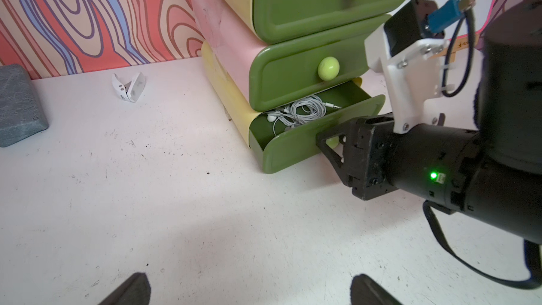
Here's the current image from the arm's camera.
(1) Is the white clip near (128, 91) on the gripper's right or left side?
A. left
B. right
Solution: A
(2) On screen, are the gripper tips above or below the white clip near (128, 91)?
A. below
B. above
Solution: A
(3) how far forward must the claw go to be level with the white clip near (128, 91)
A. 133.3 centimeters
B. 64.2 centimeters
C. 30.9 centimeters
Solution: C
